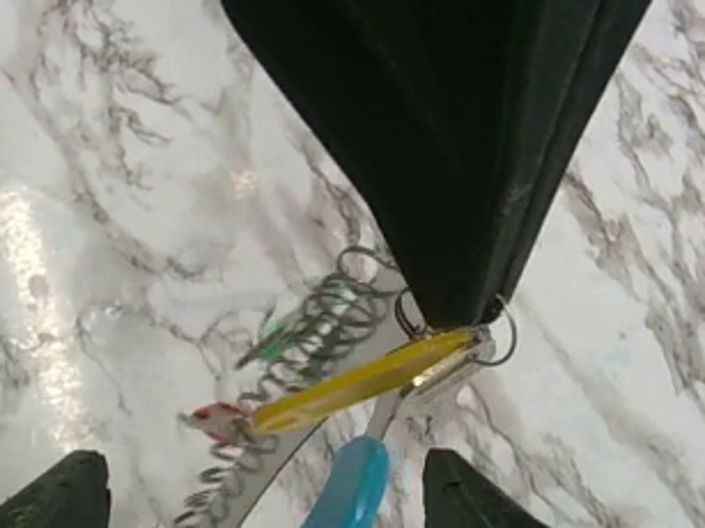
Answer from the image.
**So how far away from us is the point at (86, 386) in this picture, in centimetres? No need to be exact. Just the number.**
42

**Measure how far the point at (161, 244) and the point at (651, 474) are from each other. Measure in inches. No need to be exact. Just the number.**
12

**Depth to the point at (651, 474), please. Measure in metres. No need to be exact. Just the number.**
0.51

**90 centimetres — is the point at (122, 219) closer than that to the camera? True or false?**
true

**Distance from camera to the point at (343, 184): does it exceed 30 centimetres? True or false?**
true

